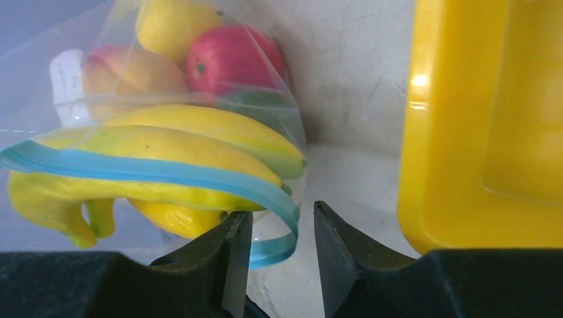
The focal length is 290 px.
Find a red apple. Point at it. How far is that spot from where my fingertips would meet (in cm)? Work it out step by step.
Where the fingertips would meet: pixel (283, 214), depth: about 14.8 cm
Red apple: pixel (229, 62), depth: about 20.7 cm
Forward = object depth - fingertip depth = 20.7 - 14.8 = 5.9 cm
Right of the fingertips: about -3.9 cm
Down from the fingertips: about -9.8 cm
Straight-line distance = sqrt(forward^2 + right^2 + down^2) = sqrt(5.9^2 + (-3.9)^2 + (-9.8)^2) = 12.1 cm
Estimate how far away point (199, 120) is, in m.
0.134
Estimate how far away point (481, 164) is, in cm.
14.3
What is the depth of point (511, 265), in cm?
3.4
